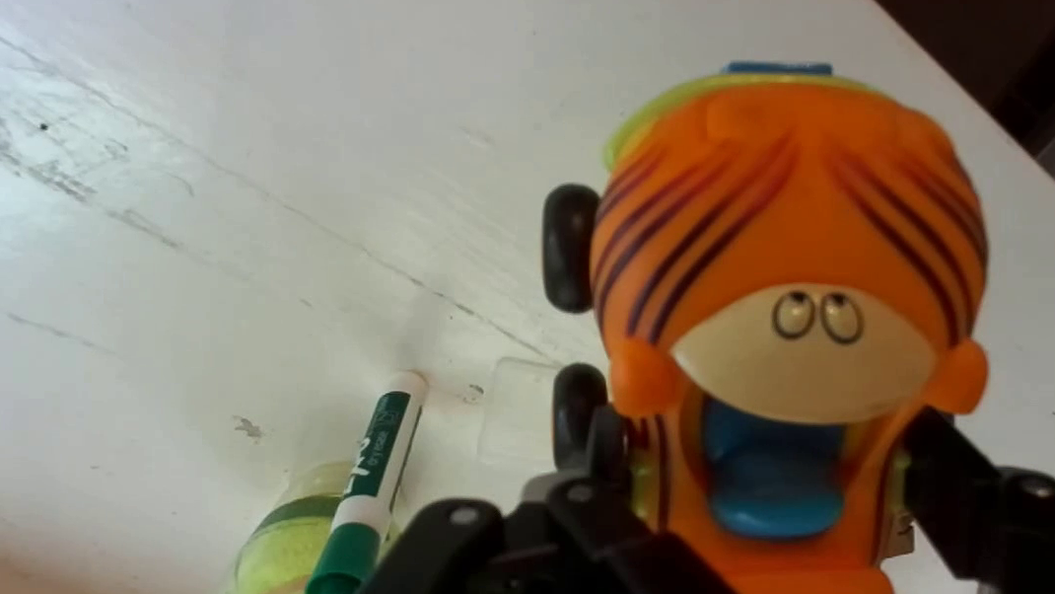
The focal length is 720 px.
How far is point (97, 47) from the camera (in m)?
0.23
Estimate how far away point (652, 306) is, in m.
0.13
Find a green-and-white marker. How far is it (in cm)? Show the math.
Position in the image: (363, 514)
Opposite edges: (347, 486), (394, 504)
Apparent size = √((394 - 347)² + (504 - 486)²) = 50 px
Physical size ≈ 1.6 cm
Distance from the camera = focal length × physical size / apparent size = 720 × 1.6 / 50 = 23.0 cm
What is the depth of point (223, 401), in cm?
30.1
